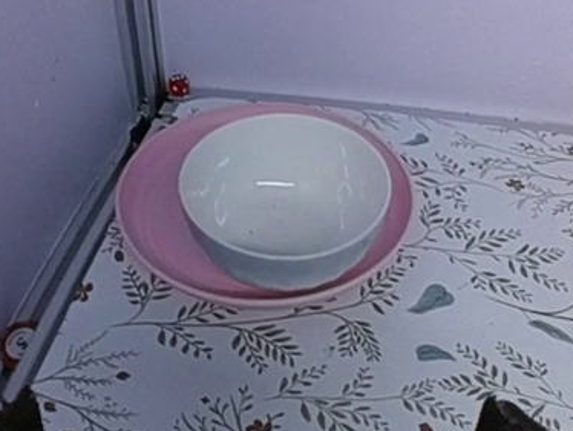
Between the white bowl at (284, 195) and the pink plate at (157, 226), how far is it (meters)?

About 0.083 m apart.

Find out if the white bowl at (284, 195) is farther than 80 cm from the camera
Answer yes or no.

No.

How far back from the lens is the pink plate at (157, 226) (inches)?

I'd say 12.8 in.

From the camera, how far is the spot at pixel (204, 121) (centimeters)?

Depth: 38.8 cm.

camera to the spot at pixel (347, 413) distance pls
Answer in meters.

I'd say 0.257 m.

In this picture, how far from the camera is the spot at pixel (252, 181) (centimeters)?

32.2 cm or so.

